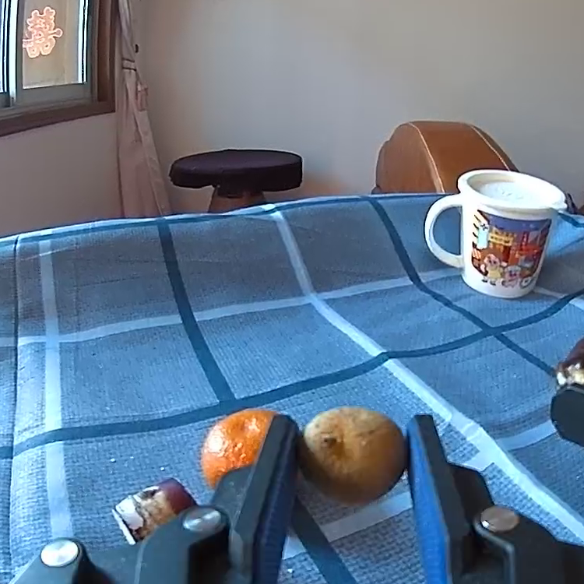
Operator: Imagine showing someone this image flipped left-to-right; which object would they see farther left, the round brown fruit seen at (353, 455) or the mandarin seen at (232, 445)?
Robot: the round brown fruit
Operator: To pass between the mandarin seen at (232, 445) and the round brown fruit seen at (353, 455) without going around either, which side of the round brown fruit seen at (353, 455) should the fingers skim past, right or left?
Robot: left
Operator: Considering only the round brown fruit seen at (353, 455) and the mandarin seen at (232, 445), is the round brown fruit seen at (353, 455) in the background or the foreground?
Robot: the foreground
